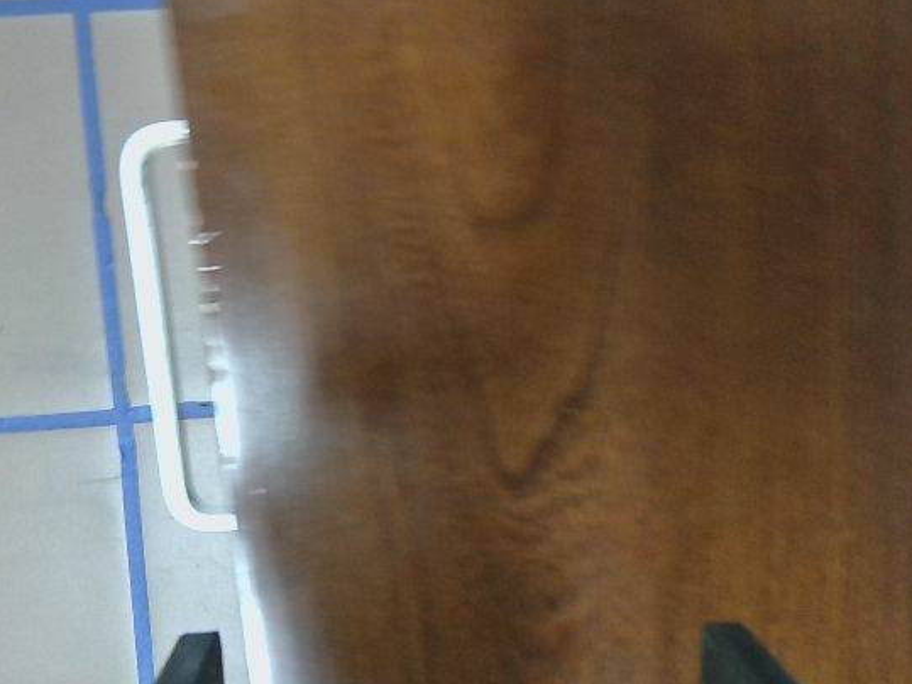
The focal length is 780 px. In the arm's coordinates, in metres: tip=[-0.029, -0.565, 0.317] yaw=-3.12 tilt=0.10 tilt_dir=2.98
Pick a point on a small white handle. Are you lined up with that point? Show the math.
Small white handle: at (148, 297)
Going straight down, the gripper lands at: (399, 492)
Offset right in the image: about -0.124 m
Offset up in the image: about 0.061 m
Image right, in the arm's axes = (cos(yaw), sin(yaw)) = (cos(-3.12), sin(-3.12)) = (-1.000, -0.022)
Image up, in the arm's axes = (-sin(yaw), cos(yaw)) = (0.022, -1.000)
Move = offset right * image right + offset up * image up = -0.124 * (-1.000, -0.022) + 0.061 * (0.022, -1.000) = (0.125, -0.058) m
Target = tip + move = (-0.029, -0.565) + (0.125, -0.058) = (0.096, -0.623) m
Length of the move = sqrt(0.125^2 + (-0.058)^2) = 0.138 m
Lined up (within 0.02 m)? 0.138 >= 0.02, so no
